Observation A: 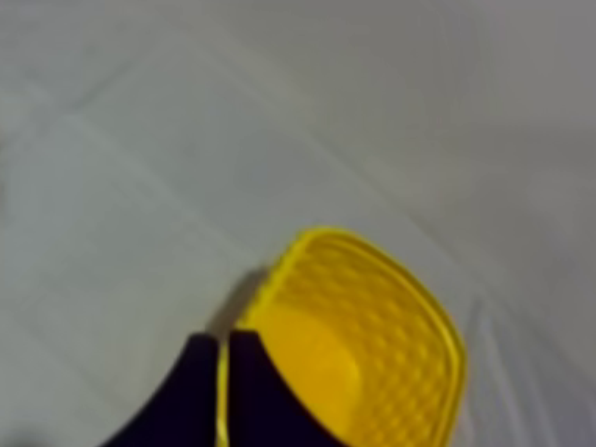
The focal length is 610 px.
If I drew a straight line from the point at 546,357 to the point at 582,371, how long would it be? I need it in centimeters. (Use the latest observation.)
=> Roughly 7.6 cm
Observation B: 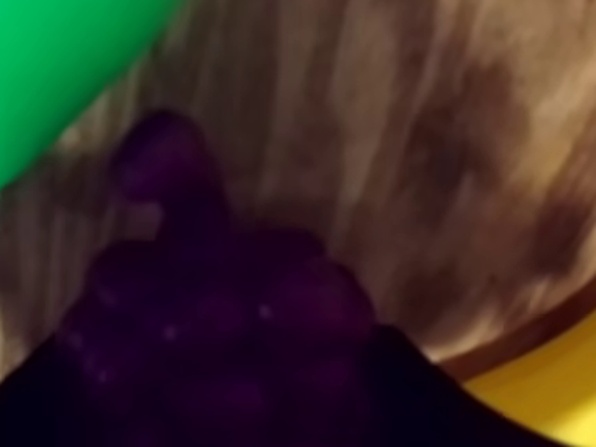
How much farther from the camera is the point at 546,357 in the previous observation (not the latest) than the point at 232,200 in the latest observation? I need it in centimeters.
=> 54.6 cm
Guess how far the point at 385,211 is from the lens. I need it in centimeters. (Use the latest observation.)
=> Roughly 13.0 cm
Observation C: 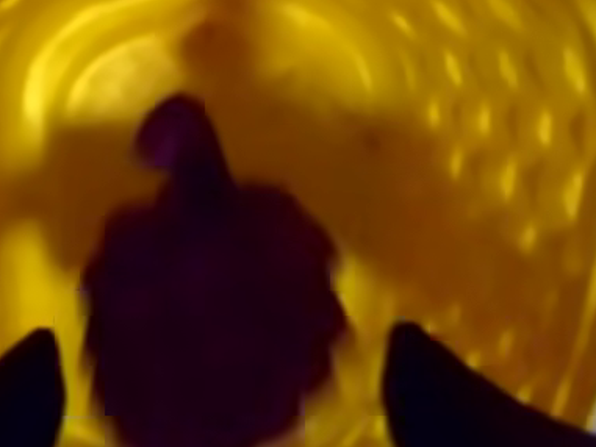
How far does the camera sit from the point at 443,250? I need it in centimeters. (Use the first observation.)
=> Roughly 65.8 cm
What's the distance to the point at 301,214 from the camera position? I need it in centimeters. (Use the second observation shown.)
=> Roughly 12.9 cm
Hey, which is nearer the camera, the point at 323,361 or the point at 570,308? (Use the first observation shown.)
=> The point at 323,361
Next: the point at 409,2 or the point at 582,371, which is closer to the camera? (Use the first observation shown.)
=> The point at 409,2
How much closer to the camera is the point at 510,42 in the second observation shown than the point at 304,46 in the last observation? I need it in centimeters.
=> 7.9 cm
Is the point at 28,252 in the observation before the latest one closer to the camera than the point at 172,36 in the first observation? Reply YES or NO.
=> YES
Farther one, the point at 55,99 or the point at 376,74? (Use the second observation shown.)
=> The point at 376,74
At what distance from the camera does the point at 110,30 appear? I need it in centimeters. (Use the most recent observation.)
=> Roughly 18.2 cm
